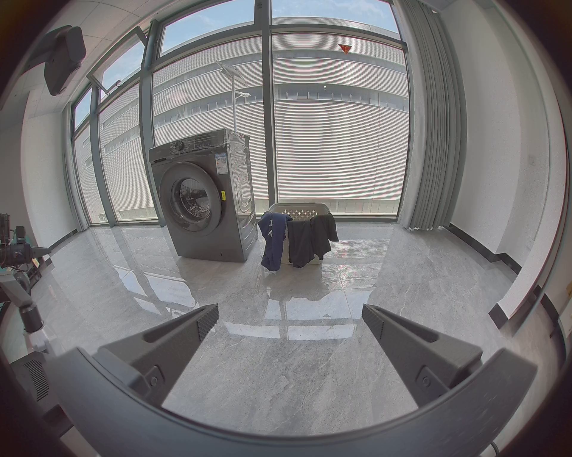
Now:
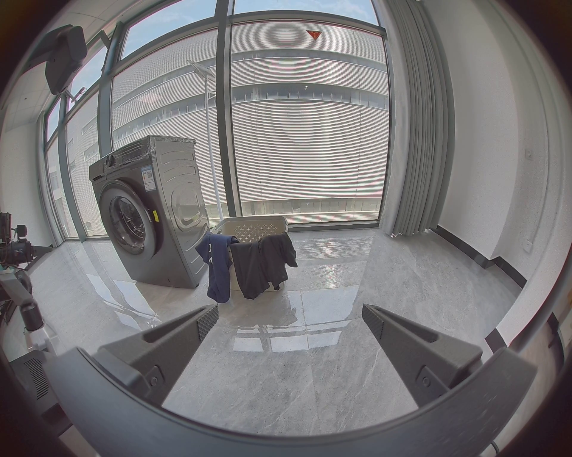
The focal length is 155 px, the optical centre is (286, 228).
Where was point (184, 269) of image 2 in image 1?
[239, 243]
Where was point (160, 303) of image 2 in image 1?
[211, 273]
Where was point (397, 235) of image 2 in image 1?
[413, 229]
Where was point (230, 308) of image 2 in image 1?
[279, 276]
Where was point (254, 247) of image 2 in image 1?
[307, 223]
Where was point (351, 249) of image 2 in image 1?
[374, 237]
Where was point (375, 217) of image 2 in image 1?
[394, 212]
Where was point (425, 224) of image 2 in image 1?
[438, 221]
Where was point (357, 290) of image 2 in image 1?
[381, 267]
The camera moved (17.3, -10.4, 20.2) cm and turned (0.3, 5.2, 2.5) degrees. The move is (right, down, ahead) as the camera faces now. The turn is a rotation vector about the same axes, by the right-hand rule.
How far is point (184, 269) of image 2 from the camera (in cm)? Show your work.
Same point in image 1: (239, 243)
Lens distortion: too large to triangulate
Depth ~ 73.1 cm
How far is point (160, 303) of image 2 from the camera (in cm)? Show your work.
Same point in image 1: (211, 273)
Lens distortion: too large to triangulate
Depth ~ 69.1 cm
